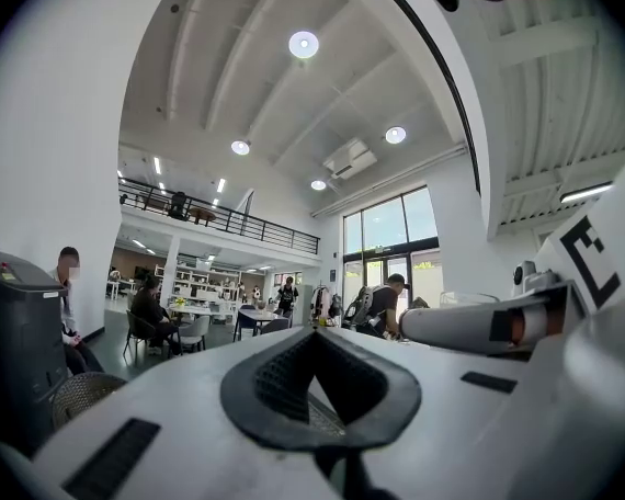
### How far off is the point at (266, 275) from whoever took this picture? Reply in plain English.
Roughly 8.22 m.

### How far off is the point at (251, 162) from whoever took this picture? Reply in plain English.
Roughly 5.34 m.

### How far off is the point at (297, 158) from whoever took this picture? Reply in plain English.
Roughly 5.39 m.

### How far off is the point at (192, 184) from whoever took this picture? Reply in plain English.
Roughly 5.69 m.

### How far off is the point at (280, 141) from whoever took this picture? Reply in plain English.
Roughly 4.73 m.

